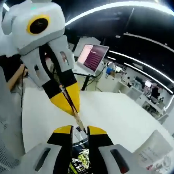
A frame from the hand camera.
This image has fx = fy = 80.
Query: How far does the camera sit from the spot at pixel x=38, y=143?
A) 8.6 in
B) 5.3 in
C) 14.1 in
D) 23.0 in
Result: B
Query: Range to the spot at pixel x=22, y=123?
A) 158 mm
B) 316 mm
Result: A
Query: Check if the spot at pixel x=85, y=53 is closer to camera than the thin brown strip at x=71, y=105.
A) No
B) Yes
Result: A
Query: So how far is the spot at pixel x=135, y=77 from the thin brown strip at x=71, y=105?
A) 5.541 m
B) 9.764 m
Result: A
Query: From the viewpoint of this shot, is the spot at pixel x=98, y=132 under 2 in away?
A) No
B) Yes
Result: A
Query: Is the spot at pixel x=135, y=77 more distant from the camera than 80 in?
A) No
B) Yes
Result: B
